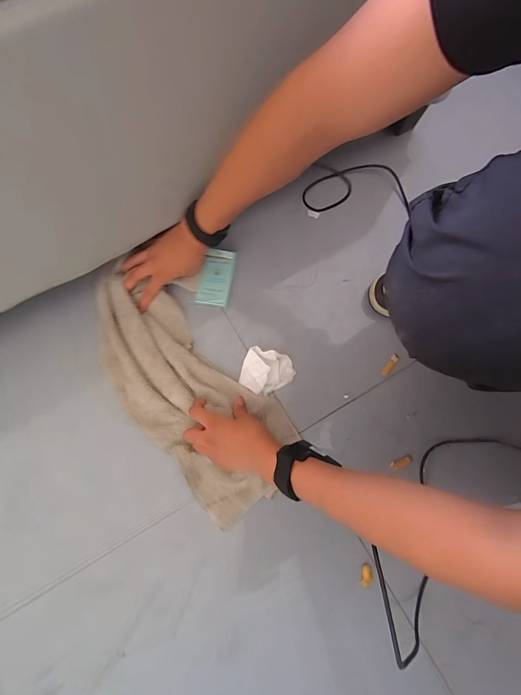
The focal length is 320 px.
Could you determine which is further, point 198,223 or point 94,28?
point 198,223

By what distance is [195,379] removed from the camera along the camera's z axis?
0.54 m

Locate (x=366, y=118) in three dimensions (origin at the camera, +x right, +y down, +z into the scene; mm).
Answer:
(88, -190, 263)

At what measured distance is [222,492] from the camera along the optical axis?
0.51m

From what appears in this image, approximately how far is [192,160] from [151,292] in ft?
0.73

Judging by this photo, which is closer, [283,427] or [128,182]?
[128,182]

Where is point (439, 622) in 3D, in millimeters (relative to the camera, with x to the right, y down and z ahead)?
(289, 443, 511)

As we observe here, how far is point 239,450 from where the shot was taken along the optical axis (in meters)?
0.43

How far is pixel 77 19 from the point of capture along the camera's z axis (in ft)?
0.86

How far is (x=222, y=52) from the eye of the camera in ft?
1.06

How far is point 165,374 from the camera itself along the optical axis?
20.83 inches

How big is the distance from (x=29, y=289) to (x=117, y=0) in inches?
14.76

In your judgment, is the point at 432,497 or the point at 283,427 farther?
the point at 283,427

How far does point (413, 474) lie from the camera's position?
1.670 feet

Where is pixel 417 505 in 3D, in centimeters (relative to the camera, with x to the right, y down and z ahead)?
(14.2, 14.3, 28.7)

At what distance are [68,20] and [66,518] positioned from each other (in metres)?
0.61

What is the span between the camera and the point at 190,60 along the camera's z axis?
1.058 feet

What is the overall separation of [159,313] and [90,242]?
0.15 m

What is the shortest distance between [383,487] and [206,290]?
42.6cm

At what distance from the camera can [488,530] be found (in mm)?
245

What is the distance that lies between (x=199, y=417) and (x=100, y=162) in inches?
14.47

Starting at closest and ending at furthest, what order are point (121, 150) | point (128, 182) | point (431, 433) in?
1. point (121, 150)
2. point (128, 182)
3. point (431, 433)

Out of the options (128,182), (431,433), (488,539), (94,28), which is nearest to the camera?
(488,539)
